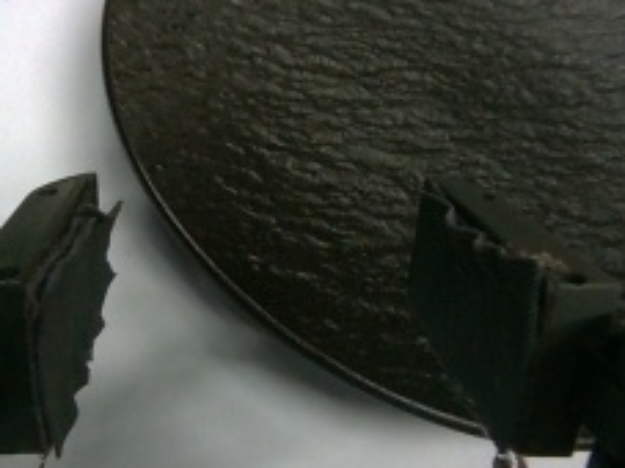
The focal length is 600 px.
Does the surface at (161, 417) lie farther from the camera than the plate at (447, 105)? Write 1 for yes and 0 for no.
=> 0
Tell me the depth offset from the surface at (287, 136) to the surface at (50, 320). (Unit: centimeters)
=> approx. -9.2 cm
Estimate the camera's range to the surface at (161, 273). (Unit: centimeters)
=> approx. 14.5 cm
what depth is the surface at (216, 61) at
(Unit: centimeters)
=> approx. 16.4 cm
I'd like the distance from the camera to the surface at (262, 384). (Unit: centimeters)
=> approx. 14.1 cm
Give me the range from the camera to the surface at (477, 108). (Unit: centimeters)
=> approx. 19.6 cm
